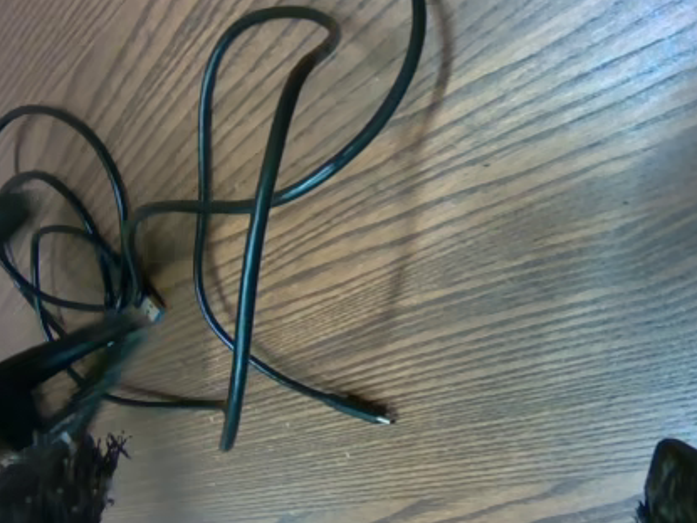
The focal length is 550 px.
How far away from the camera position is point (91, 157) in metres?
0.328

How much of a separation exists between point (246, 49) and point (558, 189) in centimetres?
14.9

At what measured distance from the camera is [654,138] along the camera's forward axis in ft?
0.549

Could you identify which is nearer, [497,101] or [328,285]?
[497,101]

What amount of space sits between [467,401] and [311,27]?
17.0 cm

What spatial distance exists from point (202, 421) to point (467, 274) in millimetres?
208

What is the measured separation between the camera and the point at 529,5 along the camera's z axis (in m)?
0.177

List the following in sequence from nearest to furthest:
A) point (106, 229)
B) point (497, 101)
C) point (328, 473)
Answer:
point (497, 101), point (328, 473), point (106, 229)

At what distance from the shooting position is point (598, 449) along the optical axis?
206 mm

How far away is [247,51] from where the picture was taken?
245 mm

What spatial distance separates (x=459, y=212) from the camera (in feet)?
0.692

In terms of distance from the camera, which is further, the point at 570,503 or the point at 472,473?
the point at 472,473

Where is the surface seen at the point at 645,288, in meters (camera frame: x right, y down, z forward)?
(0.103, 0.009, 0.181)

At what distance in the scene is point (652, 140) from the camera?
0.549ft

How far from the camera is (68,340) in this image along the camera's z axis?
0.901 feet

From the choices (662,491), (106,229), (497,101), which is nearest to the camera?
(662,491)

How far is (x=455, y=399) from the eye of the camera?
23.5cm

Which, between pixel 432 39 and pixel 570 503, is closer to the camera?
pixel 432 39

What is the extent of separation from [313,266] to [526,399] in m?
0.112

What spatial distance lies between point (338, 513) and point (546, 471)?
0.418ft

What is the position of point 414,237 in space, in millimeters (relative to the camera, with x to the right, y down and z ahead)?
(28, -10, 225)

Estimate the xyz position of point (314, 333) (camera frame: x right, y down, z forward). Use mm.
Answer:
(-16, 36, 270)

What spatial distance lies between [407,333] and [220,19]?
0.537ft
